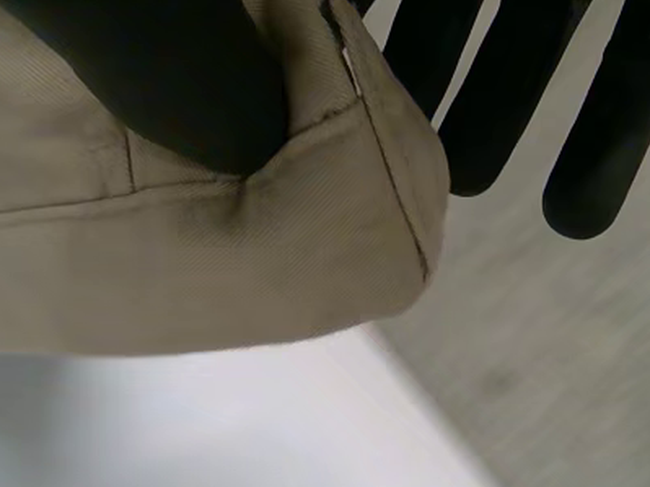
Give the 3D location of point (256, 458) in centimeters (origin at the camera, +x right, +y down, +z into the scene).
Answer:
(-4.0, 12.8, 39.3)

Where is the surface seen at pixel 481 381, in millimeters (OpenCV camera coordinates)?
(148, 130, 601)

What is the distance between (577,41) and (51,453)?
20.61 inches

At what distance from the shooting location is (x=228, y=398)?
416 millimetres

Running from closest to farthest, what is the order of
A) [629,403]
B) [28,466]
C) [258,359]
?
[28,466] → [258,359] → [629,403]

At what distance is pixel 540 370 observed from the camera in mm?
573

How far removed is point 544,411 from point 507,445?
4.9cm

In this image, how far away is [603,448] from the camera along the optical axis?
0.543 metres

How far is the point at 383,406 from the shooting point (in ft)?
1.801

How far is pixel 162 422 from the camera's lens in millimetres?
360

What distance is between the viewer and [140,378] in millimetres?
371

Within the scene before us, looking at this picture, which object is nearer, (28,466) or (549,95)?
(28,466)

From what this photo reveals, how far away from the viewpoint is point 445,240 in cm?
62.3

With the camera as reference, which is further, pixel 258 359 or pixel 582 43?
pixel 582 43

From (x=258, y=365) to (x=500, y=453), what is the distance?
0.874ft

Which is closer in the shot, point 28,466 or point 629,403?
point 28,466

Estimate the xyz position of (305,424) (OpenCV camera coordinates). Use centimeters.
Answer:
(-1.3, 12.5, 45.3)

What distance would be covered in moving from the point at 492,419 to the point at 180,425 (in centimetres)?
33.2

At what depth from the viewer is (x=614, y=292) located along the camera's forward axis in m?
0.542

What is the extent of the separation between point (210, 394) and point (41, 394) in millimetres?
110

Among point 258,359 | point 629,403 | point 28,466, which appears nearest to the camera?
point 28,466

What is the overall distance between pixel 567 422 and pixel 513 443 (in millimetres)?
54

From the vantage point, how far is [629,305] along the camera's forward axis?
536mm
